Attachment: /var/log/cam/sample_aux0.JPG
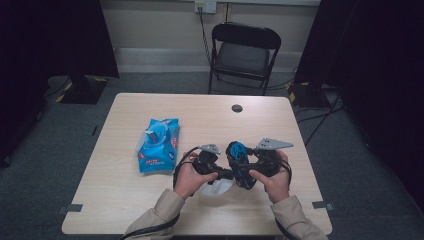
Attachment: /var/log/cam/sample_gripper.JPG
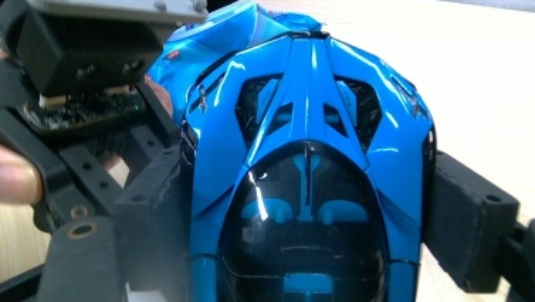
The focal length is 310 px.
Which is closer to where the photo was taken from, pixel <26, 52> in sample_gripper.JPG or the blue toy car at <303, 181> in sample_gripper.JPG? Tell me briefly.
Closer: the blue toy car at <303, 181> in sample_gripper.JPG
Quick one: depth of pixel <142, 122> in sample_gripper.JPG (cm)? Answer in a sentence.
Its depth is about 14.7 cm.
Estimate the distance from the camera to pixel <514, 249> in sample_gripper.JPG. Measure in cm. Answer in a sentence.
That's 6.2 cm.
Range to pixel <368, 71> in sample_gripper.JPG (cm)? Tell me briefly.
Close to 7.3 cm.
